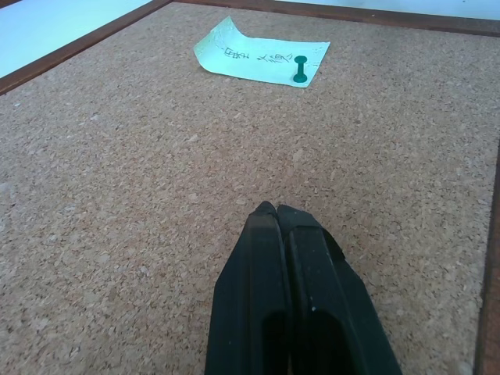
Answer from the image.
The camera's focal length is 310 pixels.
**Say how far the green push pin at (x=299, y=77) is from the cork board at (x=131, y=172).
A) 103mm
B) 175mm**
A)

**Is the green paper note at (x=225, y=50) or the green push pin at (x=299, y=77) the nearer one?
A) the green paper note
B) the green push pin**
B)

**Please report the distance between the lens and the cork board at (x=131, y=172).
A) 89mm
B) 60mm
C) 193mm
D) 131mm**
D)

